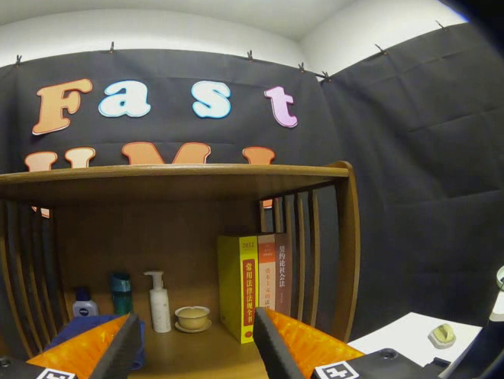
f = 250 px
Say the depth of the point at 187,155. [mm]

1192 mm

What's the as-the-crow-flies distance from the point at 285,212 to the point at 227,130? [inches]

34.4 in

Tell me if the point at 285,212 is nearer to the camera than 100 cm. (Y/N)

Y

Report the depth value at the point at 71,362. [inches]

2.2 in

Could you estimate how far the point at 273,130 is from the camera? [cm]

152.9 cm

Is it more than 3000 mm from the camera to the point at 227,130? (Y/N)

N

